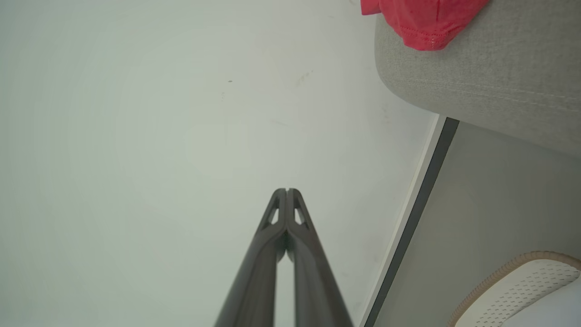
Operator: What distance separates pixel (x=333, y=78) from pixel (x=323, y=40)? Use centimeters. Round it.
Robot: It's about 8cm.
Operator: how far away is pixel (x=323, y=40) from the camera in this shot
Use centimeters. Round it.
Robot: Its depth is about 49cm.
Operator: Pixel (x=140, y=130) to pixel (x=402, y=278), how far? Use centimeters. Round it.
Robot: 94cm or so.
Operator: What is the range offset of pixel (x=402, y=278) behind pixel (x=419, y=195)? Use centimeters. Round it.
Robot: Pixel (x=402, y=278) is farther by 12cm.
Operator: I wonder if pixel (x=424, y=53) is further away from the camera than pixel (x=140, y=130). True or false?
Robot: false
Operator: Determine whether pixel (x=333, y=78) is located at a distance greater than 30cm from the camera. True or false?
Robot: true
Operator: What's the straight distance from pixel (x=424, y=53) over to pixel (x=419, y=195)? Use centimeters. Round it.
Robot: That's roughly 52cm.
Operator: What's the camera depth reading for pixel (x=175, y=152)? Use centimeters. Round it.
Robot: 57cm.
